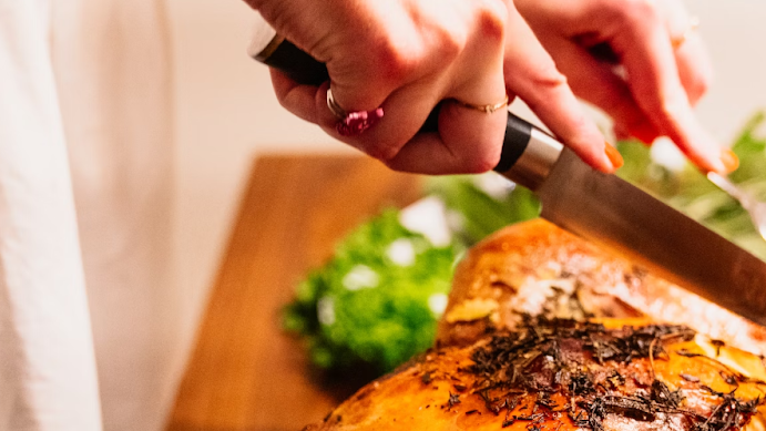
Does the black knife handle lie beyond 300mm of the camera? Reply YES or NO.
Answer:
YES
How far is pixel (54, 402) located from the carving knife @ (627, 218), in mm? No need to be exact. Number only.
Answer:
291
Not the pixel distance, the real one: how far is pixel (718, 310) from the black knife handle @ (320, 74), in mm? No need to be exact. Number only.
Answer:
217
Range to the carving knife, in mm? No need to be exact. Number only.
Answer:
813
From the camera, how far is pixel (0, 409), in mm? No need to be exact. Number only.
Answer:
878
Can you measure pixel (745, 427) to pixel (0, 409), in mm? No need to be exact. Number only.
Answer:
364
